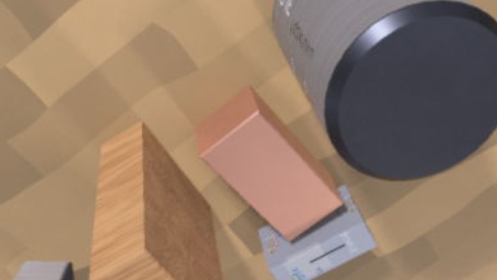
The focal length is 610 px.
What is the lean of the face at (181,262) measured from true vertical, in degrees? Approx. 0 deg.
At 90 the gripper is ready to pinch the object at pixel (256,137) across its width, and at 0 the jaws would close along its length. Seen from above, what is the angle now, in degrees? Approx. 50 deg.
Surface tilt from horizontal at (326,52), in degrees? Approx. 90 deg.
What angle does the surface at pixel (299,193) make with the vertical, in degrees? Approx. 90 deg.
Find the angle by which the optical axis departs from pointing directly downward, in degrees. Approx. 31 deg.
